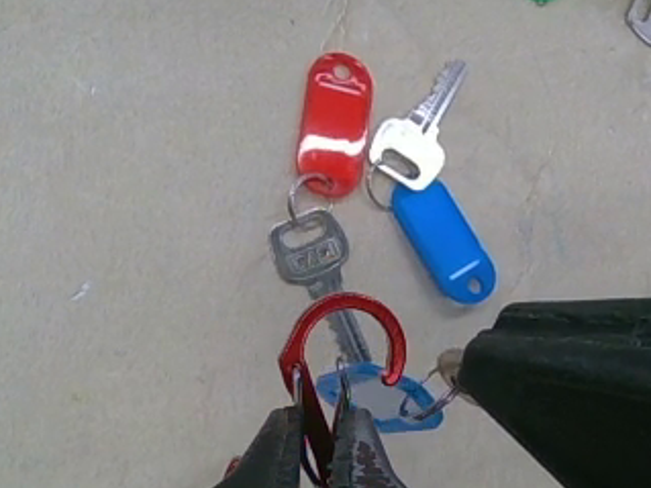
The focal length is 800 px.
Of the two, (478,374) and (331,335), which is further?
(331,335)

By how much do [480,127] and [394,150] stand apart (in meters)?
0.037

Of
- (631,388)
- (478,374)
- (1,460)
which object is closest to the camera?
(631,388)

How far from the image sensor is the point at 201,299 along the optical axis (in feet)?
0.791

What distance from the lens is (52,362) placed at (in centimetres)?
22.4

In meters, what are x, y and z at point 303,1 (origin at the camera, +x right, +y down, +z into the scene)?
(-0.007, -0.079, 0.267)

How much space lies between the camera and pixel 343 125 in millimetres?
260

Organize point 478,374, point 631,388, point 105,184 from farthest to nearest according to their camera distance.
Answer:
point 105,184
point 478,374
point 631,388

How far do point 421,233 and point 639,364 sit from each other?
6.46 inches

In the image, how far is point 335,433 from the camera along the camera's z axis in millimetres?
128

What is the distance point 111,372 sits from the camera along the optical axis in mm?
229

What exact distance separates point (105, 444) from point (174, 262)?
56mm

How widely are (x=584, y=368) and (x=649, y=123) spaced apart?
23.3 centimetres

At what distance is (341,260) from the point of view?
256 millimetres

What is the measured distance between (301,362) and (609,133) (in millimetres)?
203

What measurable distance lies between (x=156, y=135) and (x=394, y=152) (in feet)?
0.254

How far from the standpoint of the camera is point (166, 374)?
0.234 metres

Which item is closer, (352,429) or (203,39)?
(352,429)

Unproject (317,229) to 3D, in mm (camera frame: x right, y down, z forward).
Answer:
(-2, -4, 255)

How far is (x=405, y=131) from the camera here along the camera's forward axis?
0.883 ft

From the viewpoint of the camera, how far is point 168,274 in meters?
0.239

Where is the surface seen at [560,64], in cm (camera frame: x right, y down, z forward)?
(8.8, -6.7, 29.8)

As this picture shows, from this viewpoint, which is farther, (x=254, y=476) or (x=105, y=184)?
(x=105, y=184)
